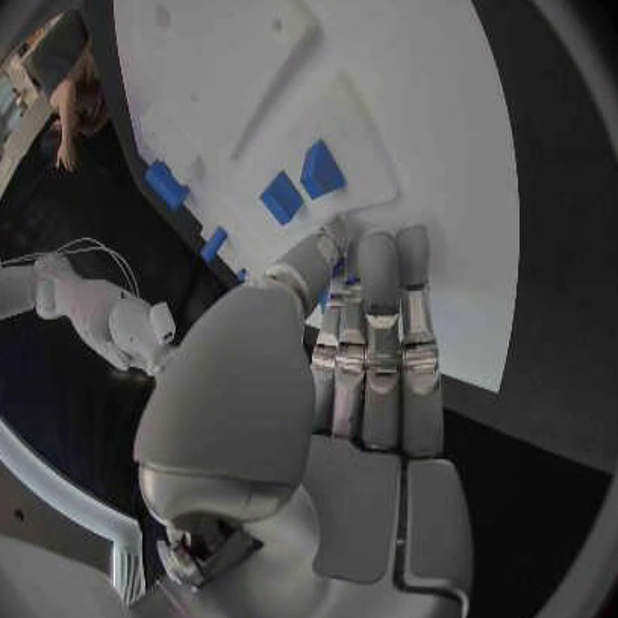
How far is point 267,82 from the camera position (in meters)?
0.071

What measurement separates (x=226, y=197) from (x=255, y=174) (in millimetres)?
69

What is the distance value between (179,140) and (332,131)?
0.155 metres

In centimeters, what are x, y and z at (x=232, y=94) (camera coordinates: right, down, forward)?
(-4.0, -9.5, 8.5)

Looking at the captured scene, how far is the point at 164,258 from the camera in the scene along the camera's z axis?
601 mm

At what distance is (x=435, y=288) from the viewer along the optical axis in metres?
0.116

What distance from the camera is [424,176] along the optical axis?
7.5 centimetres

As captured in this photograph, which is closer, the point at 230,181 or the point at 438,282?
the point at 438,282

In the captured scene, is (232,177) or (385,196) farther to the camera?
(232,177)

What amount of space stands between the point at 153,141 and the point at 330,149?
20.9cm

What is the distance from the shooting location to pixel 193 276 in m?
0.694

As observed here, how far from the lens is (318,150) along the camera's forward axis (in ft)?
0.264

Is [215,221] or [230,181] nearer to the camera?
[230,181]

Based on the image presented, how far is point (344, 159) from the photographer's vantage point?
83 millimetres

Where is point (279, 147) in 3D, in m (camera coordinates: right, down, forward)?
(-0.015, -0.071, 0.100)

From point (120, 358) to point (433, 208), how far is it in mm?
404

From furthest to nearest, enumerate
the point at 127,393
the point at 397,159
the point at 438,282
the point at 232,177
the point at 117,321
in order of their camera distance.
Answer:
the point at 127,393 > the point at 117,321 > the point at 232,177 > the point at 438,282 > the point at 397,159

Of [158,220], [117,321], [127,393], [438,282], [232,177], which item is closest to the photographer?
[438,282]

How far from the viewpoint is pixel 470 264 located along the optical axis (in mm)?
88

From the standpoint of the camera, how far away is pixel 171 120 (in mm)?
122

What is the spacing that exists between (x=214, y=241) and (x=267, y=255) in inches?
2.54

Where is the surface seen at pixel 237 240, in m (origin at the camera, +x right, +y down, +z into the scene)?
(-0.090, -0.070, 0.244)

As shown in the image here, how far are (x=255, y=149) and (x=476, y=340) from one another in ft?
0.599
